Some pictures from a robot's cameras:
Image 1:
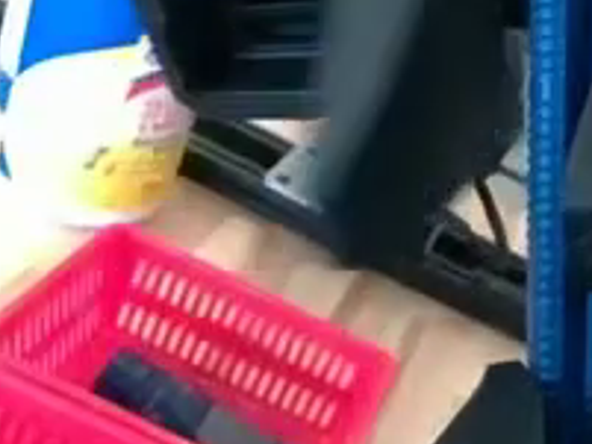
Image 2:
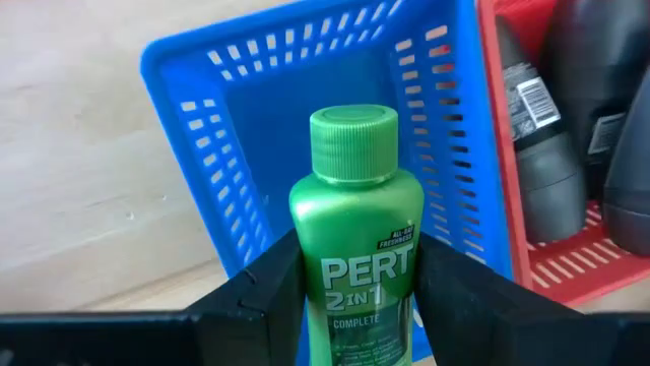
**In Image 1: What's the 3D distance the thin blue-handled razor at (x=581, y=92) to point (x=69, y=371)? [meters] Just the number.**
0.396

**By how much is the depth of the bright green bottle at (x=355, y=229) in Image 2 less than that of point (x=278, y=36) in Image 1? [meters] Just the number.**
0.110

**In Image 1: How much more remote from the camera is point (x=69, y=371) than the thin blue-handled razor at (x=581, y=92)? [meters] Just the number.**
0.365

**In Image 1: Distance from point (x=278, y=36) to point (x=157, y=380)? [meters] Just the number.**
0.292

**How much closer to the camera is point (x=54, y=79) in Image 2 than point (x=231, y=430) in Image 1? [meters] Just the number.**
0.301

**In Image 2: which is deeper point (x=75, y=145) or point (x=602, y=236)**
point (x=602, y=236)

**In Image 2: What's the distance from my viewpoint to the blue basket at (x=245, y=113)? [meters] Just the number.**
0.163

